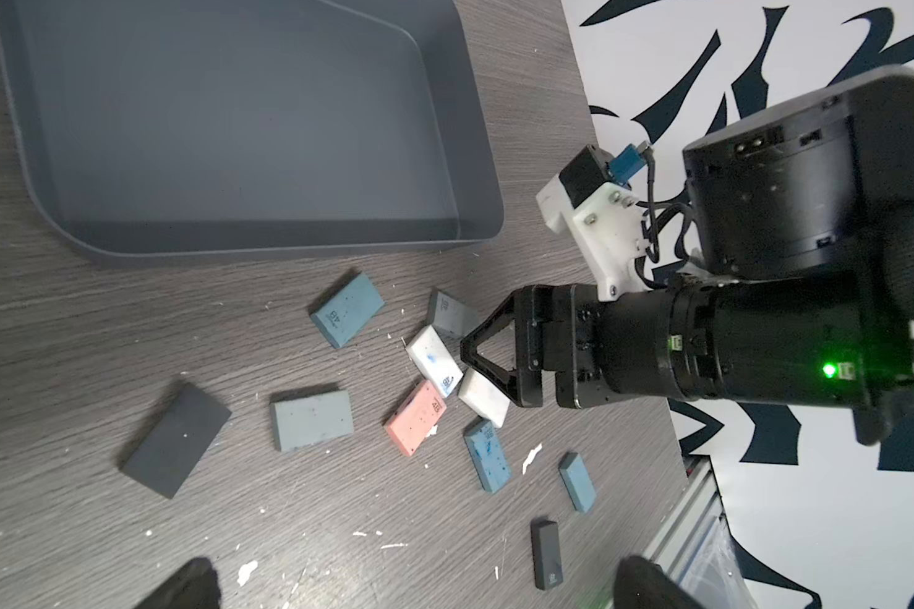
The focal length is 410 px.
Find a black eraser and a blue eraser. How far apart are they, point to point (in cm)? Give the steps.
Black eraser: pixel (164, 459), depth ≈ 18.6 cm
Blue eraser: pixel (354, 305), depth ≈ 26.1 cm
Gap in the image plane ≈ 10.5 cm
Depth gap = 26.1 - 18.6 = 7.5 cm
Distance = sqrt(gap in the image plane^2 + depth gap^2) = sqrt(10.5^2 + 7.5^2) = 12.9 cm
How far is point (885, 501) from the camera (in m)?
0.47
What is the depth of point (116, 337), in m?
0.19
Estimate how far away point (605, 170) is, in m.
0.24
